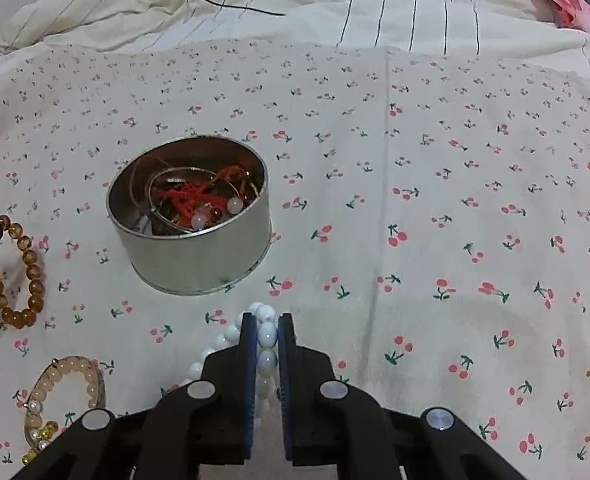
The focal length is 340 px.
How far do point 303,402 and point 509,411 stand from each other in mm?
120

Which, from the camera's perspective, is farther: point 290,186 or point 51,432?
point 290,186

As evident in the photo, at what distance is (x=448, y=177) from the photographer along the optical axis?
23.0 centimetres

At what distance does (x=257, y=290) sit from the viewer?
0.616 ft

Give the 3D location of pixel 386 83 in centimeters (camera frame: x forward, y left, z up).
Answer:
(32.0, -9.8, 16.3)

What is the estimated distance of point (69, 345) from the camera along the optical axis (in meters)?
0.17

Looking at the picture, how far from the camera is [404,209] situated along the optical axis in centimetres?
21.1

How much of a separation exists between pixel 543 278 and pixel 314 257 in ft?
0.47

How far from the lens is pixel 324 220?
0.705ft

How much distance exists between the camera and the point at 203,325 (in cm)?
17.4

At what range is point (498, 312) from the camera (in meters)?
0.15

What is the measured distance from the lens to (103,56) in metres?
0.49

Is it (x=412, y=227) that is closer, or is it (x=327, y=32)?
(x=412, y=227)

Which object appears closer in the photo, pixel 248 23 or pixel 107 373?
pixel 107 373

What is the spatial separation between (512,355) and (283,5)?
27.08 inches

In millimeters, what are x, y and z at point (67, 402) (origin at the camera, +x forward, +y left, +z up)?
(143, 126, -92)

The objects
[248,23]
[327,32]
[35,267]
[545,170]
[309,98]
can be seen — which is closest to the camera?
[35,267]

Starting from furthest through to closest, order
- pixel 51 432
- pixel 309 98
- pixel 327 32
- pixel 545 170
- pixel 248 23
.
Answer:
pixel 248 23, pixel 327 32, pixel 309 98, pixel 545 170, pixel 51 432

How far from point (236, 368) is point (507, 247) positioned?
0.17 m

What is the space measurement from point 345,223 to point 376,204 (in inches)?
1.05

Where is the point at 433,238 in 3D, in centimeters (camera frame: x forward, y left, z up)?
(19.2, -8.4, 0.1)

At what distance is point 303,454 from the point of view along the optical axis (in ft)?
0.21

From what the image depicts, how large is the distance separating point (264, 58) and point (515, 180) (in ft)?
1.08
